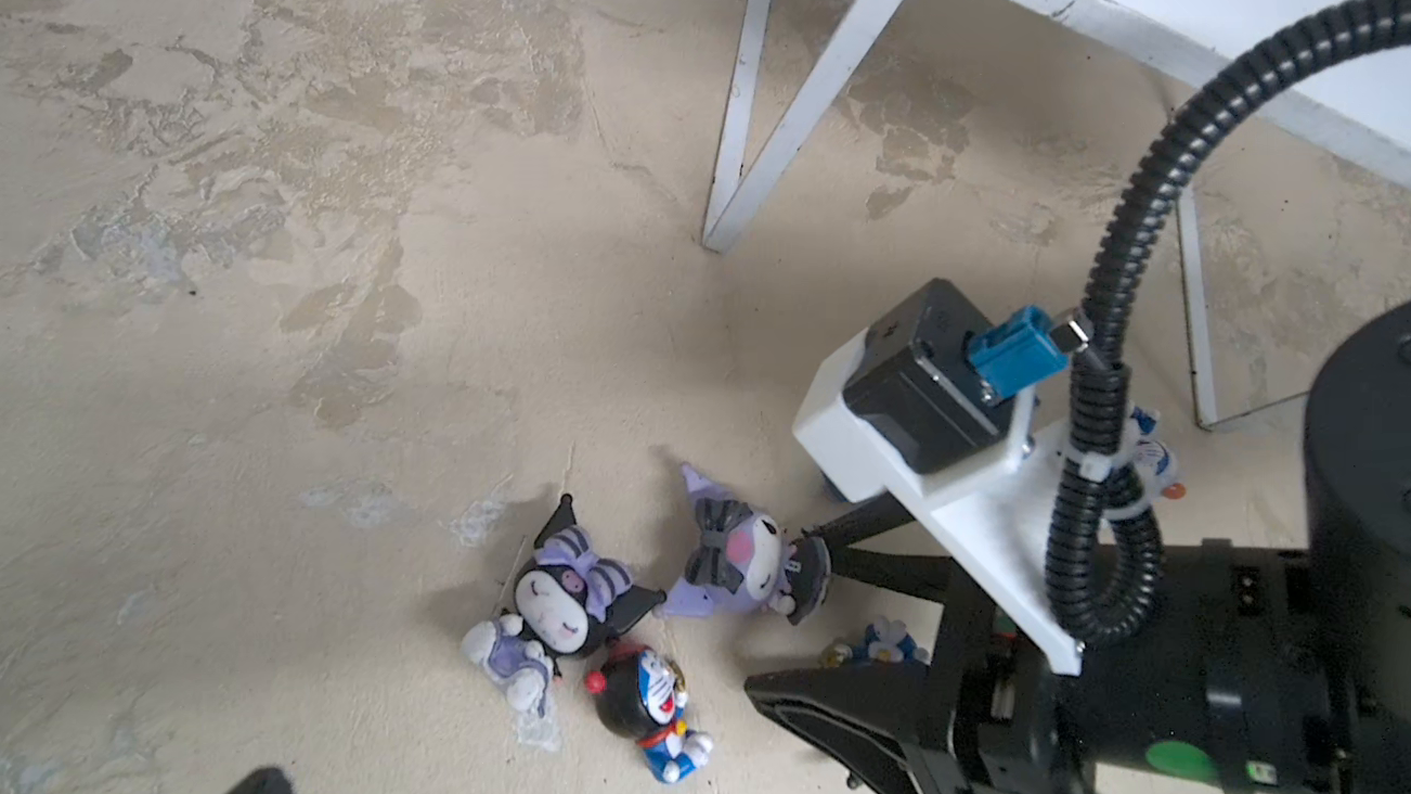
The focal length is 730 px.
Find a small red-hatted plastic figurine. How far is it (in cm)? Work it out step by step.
Position in the image: (638, 683)
Endpoints: (607, 659), (706, 762)
Span in pixels = sqrt((706 - 607)^2 + (762 - 659)^2) = 143 px
Physical span: about 4.8 cm
Distance = focal length * physical span / span in pixels = 730 * 4.8 / 143 = 24.5 cm
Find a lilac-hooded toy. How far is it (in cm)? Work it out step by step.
Position in the image: (747, 571)
Endpoints: (699, 543), (829, 564)
Span in pixels = sqrt((829 - 699)^2 + (564 - 543)^2) = 132 px
Physical span: about 4.9 cm
Distance = focal length * physical span / span in pixels = 730 * 4.9 / 132 = 27.1 cm
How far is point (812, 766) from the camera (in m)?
0.273
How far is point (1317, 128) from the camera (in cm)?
21.9
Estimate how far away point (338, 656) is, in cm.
24.1
